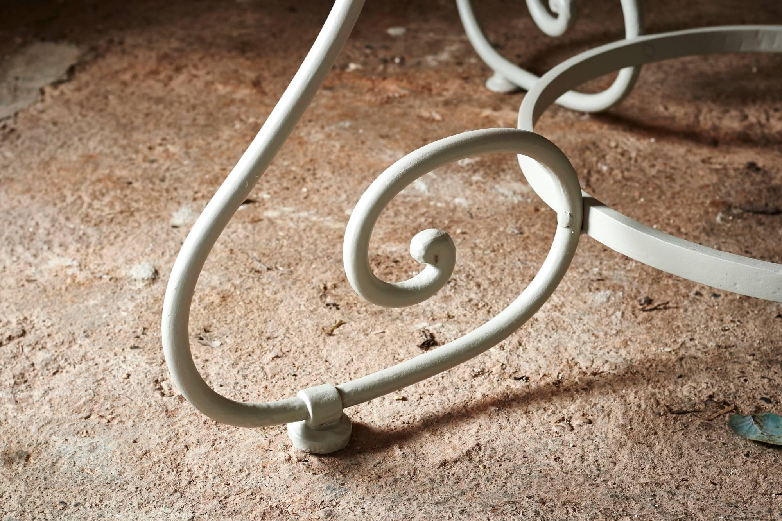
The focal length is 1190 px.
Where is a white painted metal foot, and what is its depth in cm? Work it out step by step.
Pixel: (321, 421)
Edges: (317, 453), (326, 383)
Apparent size = √((326 - 317)² + (453 - 383)²) = 71 px
Physical size ≈ 3.7 cm
Distance from the camera = focal length · physical size / apparent size = 1190 · 3.7 / 71 = 62.0 cm
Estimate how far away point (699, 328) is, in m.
0.728
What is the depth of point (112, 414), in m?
0.662
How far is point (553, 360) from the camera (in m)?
0.701
